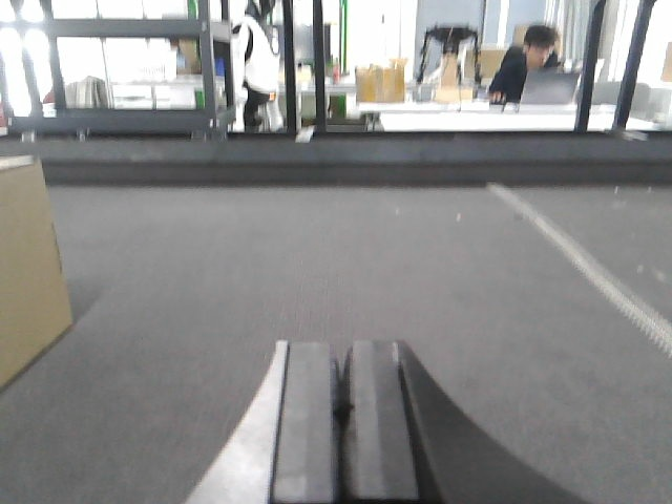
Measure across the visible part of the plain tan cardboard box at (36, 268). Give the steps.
Physical size: about 15.9 cm
Endpoints: (36, 161), (36, 356)
Size in pixels = 356 - 161 = 195 px
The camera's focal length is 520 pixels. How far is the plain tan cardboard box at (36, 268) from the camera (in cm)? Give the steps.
Depth = focal length * physical size / size in pixels = 520 * 15.9 / 195 = 42.4 cm
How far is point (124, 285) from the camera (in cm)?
55.8
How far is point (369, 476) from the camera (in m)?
0.076
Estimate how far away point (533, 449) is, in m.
0.324
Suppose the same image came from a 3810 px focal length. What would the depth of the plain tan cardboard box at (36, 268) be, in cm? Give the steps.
Depth = focal length * physical size / size in pixels = 3810 * 15.9 / 195 = 310.7 cm
